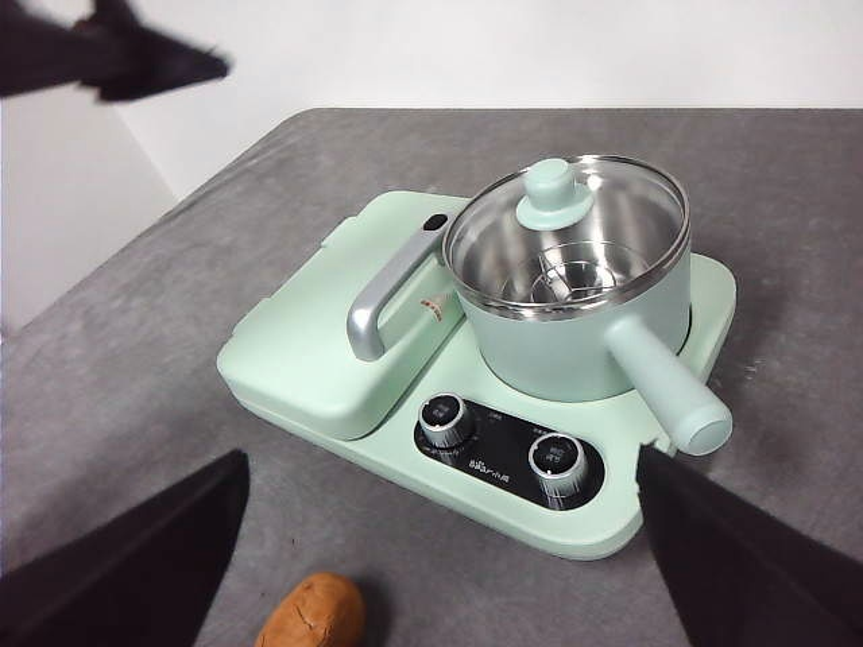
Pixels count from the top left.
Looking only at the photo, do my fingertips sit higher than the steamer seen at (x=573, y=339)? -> No.
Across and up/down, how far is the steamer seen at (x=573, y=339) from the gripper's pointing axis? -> Right 7.7 cm, then down 6.7 cm.
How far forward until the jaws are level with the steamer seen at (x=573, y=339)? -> 22.6 cm.
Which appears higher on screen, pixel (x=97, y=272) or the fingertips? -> Pixel (x=97, y=272).
